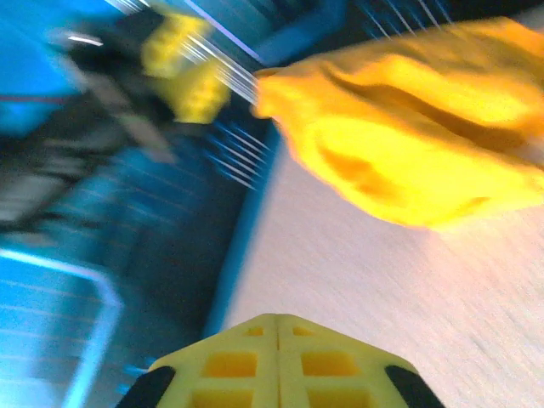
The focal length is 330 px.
left or right for the cloth at x=416, y=125
[A] right
[B] left
[A] right
Tell me the up/down offset of the cloth at x=416, y=125 relative to the end effector's line of sight in the wrist image.
3 mm up
Compute the depth of the cloth at x=416, y=125 in camera coordinates.
[A] 314 mm
[B] 145 mm
[C] 67 mm
[D] 677 mm
[A] 314 mm
